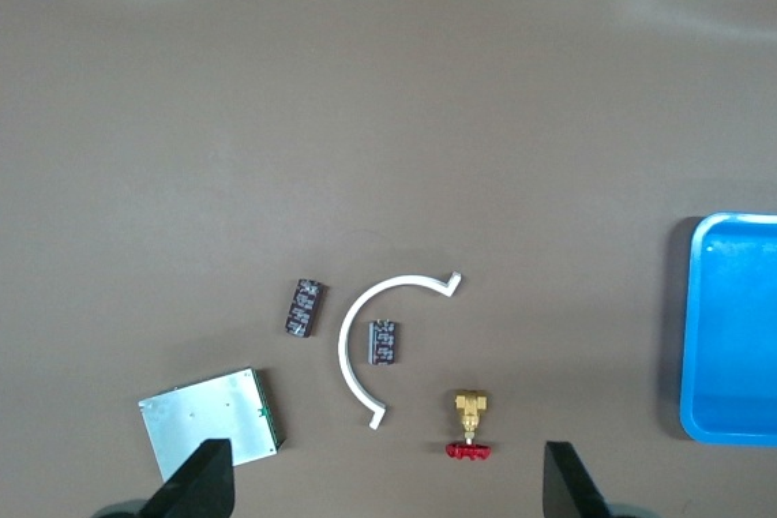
What lateral offset separates the white curved clamp from the gripper's fingertips? Estimate: 4 cm right.
Question for the scene: gripper goes 100 cm ahead in its facing direction — is the white curved clamp still beyond it? Nope.
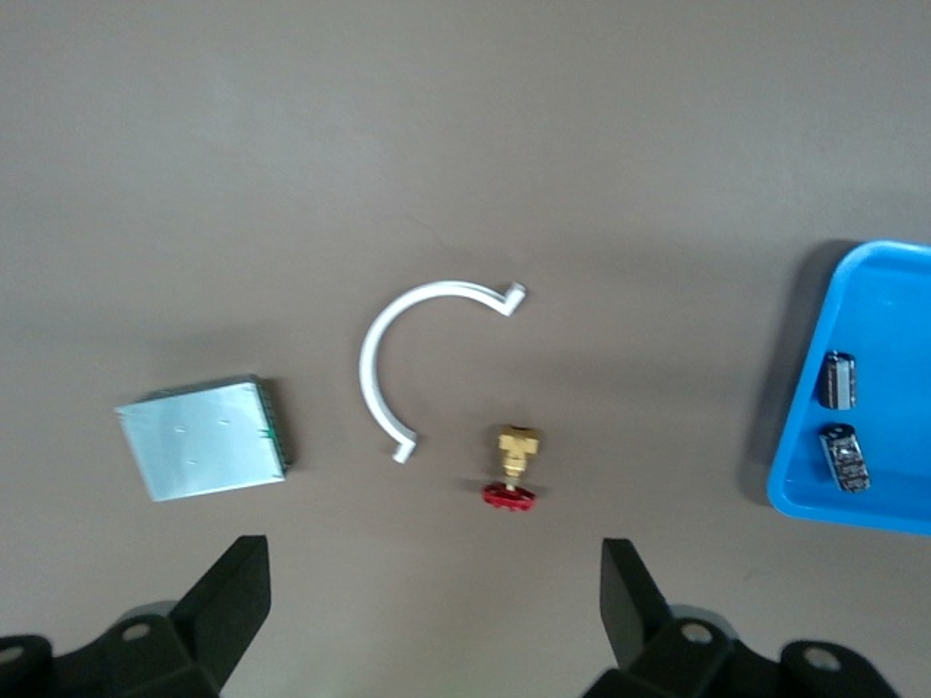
What lateral offset separates the metal box at (205,436) from the gripper's fingertips? Estimate: 23 cm left.
Question for the scene: gripper goes 18 cm ahead in its facing direction — is the white C-shaped clip still beyond it? Yep.
